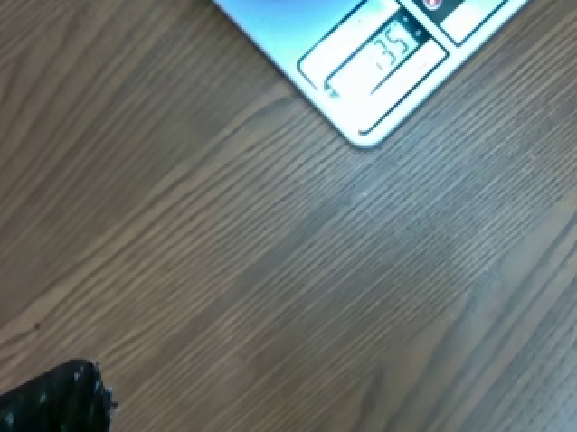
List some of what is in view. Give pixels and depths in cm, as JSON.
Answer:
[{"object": "scale", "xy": [409, 33], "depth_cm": 31.8}]

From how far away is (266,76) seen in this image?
0.351 m

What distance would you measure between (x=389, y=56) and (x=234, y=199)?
0.121 meters

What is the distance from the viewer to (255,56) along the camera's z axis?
1.160 feet

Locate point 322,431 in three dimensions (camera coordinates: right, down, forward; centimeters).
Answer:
(2.0, 11.8, 33.1)

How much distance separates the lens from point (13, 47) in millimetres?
385

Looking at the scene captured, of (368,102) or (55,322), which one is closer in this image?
(368,102)

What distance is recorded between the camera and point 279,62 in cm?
32.8

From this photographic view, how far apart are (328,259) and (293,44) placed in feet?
0.400

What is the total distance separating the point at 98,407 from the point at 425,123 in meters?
0.266

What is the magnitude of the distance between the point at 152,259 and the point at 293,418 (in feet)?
0.395

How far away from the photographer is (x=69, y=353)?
363mm

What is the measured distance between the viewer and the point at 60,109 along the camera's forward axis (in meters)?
0.375

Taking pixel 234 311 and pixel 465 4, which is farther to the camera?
pixel 234 311

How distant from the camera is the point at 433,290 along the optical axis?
0.323 metres

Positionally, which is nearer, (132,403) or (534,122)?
(534,122)

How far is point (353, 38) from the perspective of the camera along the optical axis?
12.66 inches

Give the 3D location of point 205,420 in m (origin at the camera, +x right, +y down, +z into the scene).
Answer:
(-0.044, 0.113, 0.344)
